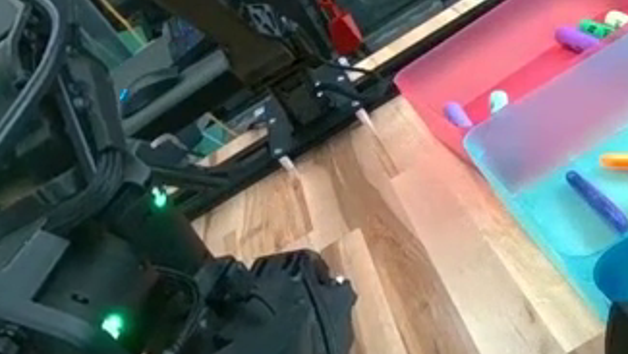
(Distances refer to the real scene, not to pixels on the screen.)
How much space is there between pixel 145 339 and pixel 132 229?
47 mm

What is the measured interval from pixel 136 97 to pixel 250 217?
490 millimetres

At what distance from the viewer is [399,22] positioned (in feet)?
12.230

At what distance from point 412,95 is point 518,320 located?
311 millimetres

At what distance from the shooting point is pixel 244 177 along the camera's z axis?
784 millimetres

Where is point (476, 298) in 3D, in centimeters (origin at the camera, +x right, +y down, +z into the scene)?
(11.1, 8.3, 41.3)

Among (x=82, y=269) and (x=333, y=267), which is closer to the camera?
(x=82, y=269)

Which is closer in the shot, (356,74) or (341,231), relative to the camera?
(341,231)

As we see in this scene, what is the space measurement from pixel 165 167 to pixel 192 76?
15.15 inches

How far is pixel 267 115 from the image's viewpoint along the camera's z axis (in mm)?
869

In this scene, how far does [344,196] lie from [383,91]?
187mm

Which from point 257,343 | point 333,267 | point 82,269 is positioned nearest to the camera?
point 257,343

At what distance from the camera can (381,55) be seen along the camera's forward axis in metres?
0.865

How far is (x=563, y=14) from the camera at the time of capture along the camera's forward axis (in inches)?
24.59

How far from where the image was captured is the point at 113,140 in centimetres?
29.7

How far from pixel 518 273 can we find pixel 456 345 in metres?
0.066

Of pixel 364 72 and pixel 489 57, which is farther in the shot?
pixel 364 72

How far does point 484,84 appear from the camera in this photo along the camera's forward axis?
25.17 inches

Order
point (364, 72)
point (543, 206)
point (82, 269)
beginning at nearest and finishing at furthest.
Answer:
point (82, 269) → point (543, 206) → point (364, 72)

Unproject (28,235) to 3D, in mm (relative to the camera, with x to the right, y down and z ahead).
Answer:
(-113, 24, 270)

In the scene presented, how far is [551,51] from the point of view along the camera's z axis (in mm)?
625

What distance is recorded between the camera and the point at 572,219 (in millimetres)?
419

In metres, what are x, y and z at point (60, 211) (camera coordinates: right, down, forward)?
(-0.102, 0.015, 0.274)
